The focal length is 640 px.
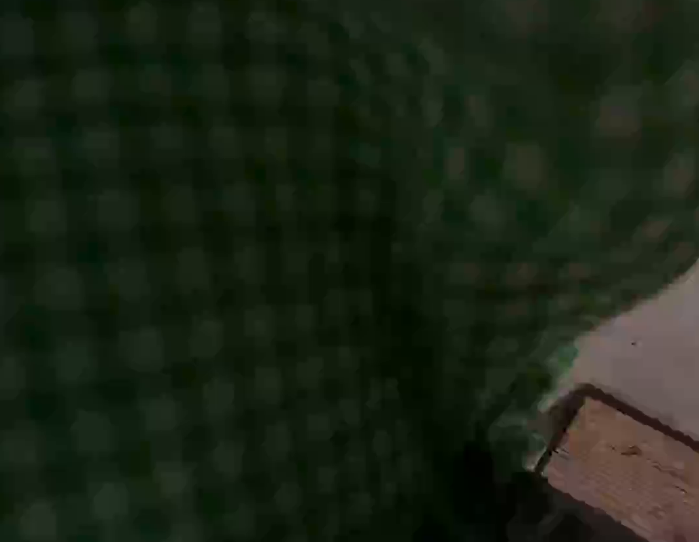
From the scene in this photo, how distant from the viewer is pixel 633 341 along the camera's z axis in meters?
0.621

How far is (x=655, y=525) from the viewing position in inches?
26.67

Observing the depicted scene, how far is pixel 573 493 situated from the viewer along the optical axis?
668 millimetres

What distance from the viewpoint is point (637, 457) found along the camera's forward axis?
2.185 ft

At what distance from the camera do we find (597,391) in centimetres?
66.9

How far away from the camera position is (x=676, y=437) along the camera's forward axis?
67.4cm

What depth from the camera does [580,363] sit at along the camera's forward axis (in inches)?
25.62

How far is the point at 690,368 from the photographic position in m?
0.621

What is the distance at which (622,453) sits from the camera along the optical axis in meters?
0.665
